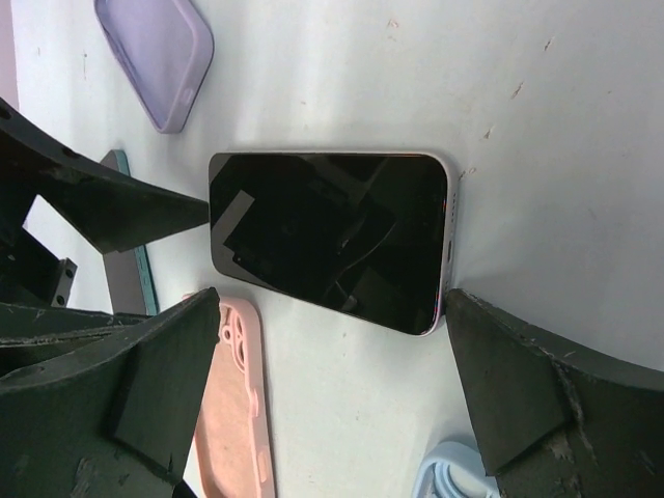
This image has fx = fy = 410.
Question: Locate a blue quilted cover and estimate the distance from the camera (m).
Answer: not in this picture

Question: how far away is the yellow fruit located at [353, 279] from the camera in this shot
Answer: not in this picture

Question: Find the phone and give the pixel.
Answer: [337, 233]

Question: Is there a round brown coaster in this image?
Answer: no

